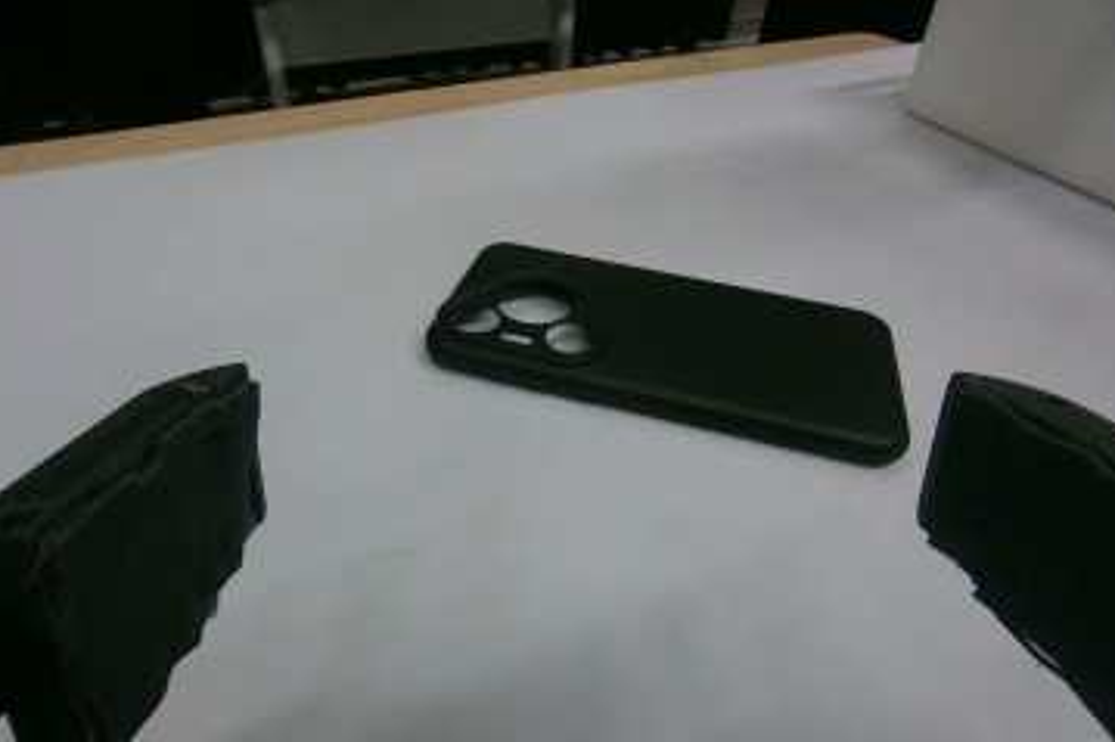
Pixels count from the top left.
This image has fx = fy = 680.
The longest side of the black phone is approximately 6 inches.
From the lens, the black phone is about 9 inches away.
